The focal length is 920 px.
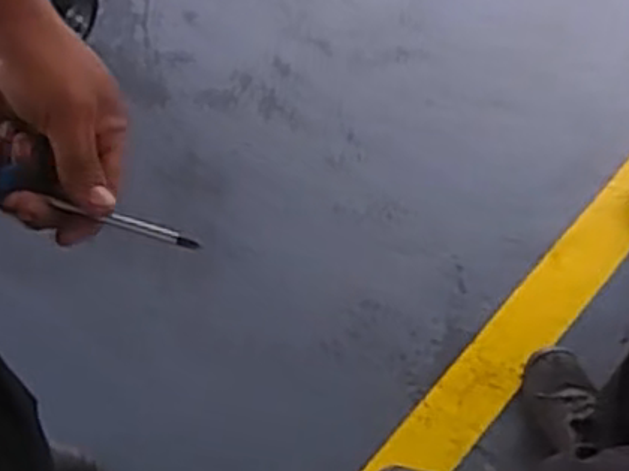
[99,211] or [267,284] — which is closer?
[99,211]

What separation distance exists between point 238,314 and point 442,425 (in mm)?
397

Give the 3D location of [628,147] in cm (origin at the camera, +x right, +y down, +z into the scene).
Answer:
(58.9, -16.1, 188.2)

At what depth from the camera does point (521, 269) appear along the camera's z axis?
5.654 ft

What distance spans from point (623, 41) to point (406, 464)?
110.0cm

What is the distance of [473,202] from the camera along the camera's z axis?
1.804m

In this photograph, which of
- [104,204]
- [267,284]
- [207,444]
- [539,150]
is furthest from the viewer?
[539,150]

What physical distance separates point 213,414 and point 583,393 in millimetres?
593

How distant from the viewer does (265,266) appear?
1.675 metres

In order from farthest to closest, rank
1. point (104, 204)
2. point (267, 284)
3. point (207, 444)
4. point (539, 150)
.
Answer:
point (539, 150) > point (267, 284) > point (207, 444) > point (104, 204)

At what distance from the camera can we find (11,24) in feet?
1.548

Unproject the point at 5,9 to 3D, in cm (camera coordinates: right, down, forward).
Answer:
(-15.8, -11.6, 46.8)

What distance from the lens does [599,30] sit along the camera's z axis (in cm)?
211.2

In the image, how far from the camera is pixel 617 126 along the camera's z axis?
1.924m

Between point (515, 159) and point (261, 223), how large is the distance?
517mm

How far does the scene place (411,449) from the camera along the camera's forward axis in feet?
4.924

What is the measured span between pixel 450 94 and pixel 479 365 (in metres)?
0.606

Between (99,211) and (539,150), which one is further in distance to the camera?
(539,150)

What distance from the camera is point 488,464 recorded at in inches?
58.43

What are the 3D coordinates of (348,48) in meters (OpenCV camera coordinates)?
(0.063, -0.379, 1.960)

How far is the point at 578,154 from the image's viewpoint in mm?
1869

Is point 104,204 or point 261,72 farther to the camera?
point 261,72

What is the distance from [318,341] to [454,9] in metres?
0.860
